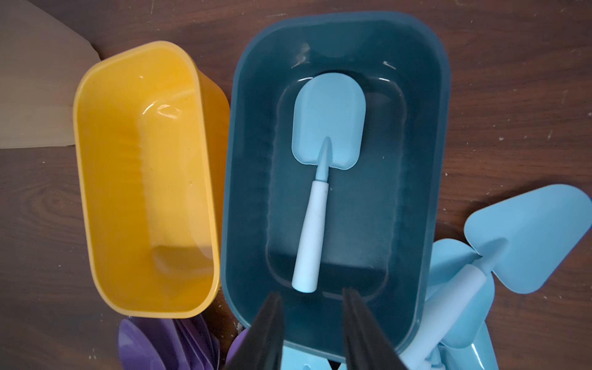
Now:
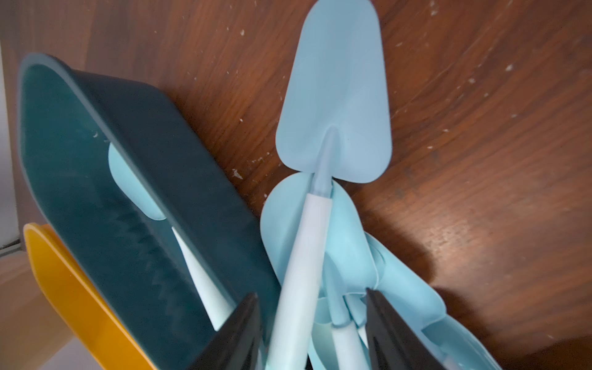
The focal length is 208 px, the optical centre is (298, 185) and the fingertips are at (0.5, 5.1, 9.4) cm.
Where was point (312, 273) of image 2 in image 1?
[454, 319]
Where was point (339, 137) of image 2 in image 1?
[505, 247]
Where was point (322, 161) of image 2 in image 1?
[493, 257]
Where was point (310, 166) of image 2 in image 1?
[478, 248]
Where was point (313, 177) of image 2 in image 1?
[479, 257]
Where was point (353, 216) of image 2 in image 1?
[488, 301]
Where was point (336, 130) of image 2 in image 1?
[507, 243]
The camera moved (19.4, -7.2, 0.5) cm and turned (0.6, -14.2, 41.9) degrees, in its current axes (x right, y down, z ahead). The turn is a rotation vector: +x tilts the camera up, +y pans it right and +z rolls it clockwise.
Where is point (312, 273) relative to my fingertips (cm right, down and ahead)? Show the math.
In image 1: (454, 319)
Lens distortion: small
Without the rotation = (454, 319) rotated by (-0.6, 14.2, -41.9) degrees = (631, 159)
Parallax in x = 631 - 312 = 319 px
Pixels from centre = 631 - 298 = 333 px
Depth = (focal length * move right - pixels from centre * move ahead) / parallax = (208 * 19.4 - 333 * 0.5) / 319 = (4035.2 - 166.5) / 319 = 3868.7 / 319 = 12.1 cm
Right of the camera ≈ 0.8 cm
Down from the camera ≈ 4.8 cm
From the fingertips = (right, down, depth) - fingertips = (0.8, 4.8, 12.1) - (0.5, 5.1, 9.4) = (0.3, -0.3, 2.7) cm
Is that point where the fingertips would close? no
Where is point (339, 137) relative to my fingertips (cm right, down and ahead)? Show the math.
In image 1: (505, 247)
Lens distortion: small
Without the rotation = (505, 247) rotated by (-0.6, 14.2, -41.9) degrees = (625, 37)
Parallax in x = 625 - 339 = 286 px
Pixels from centre = 625 - 298 = 327 px
Depth = (focal length * move right - pixels from centre * move ahead) / parallax = (208 * 19.4 - 327 * 0.5) / 286 = (4035.2 - 163.5) / 286 = 3871.7 / 286 = 13.5 cm
Right of the camera ≈ 2.6 cm
Down from the camera ≈ -3.0 cm
From the fingertips = (right, down, depth) - fingertips = (2.6, -3.0, 13.5) - (0.5, 5.1, 9.4) = (2.1, -8.1, 4.1) cm
Is that point where the fingertips would close? no
